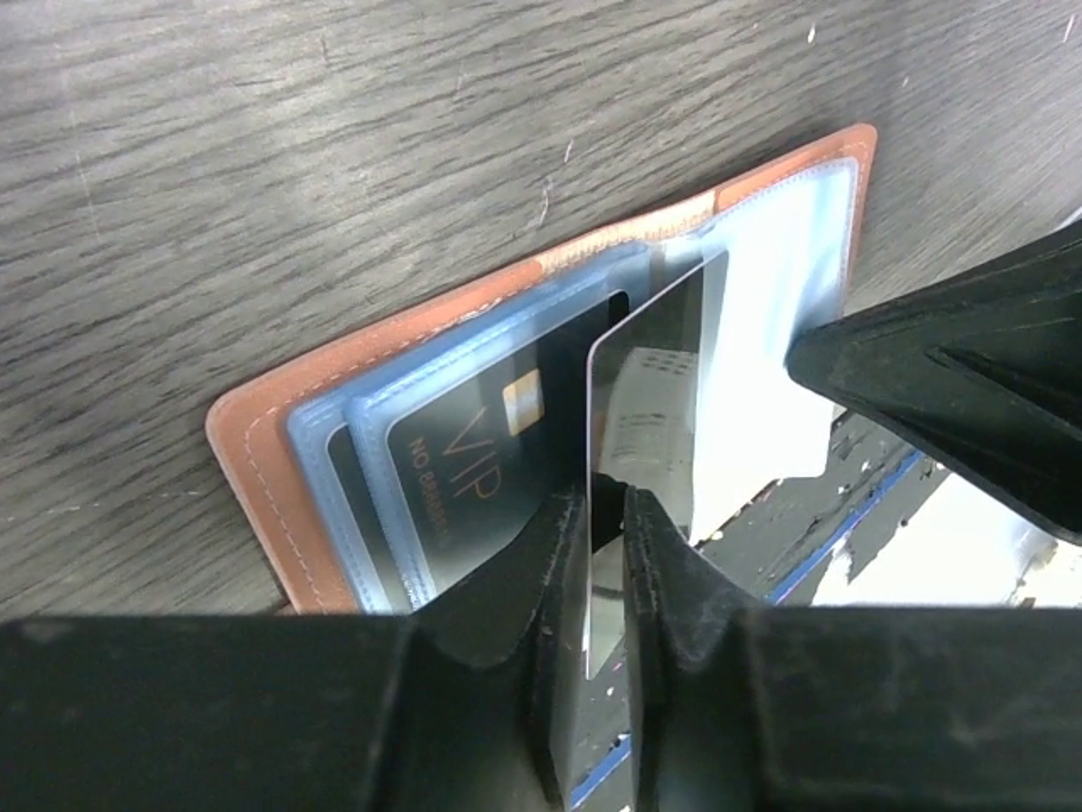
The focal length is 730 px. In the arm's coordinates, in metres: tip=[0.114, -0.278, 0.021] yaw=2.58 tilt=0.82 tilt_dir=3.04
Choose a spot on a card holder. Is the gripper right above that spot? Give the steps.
Card holder: pixel (251, 432)
Spot straight below the gripper: (557, 472)
Error right in the picture ≈ -0.057 m
Error up in the picture ≈ 0.036 m
Picture right, in the arm's axes = (cos(yaw), sin(yaw)) = (cos(2.58), sin(2.58)) = (-0.846, 0.533)
Picture up, in the arm's axes = (-sin(yaw), cos(yaw)) = (-0.533, -0.846)
Move = error right * picture right + error up * picture up = -0.057 * (-0.846, 0.533) + 0.036 * (-0.533, -0.846) = (0.029, -0.061) m
Goal = tip + move = (0.114, -0.278) + (0.029, -0.061) = (0.143, -0.339) m
Distance to move = sqrt(0.029^2 + (-0.061)^2) = 0.068 m
Lined up (within 0.02 m)? 0.068 >= 0.02, so no
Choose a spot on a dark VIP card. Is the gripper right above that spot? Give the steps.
Dark VIP card: pixel (489, 447)
Spot straight below the gripper: (557, 472)
Error right in the picture ≈ -0.020 m
Error up in the picture ≈ 0.018 m
Picture right, in the arm's axes = (cos(yaw), sin(yaw)) = (cos(2.58), sin(2.58)) = (-0.846, 0.533)
Picture up, in the arm's axes = (-sin(yaw), cos(yaw)) = (-0.533, -0.846)
Move = error right * picture right + error up * picture up = -0.020 * (-0.846, 0.533) + 0.018 * (-0.533, -0.846) = (0.007, -0.026) m
Goal = tip + move = (0.114, -0.278) + (0.007, -0.026) = (0.121, -0.304) m
Distance to move = sqrt(0.007^2 + (-0.026)^2) = 0.027 m
Lined up (within 0.02 m)? 0.027 >= 0.02, so no
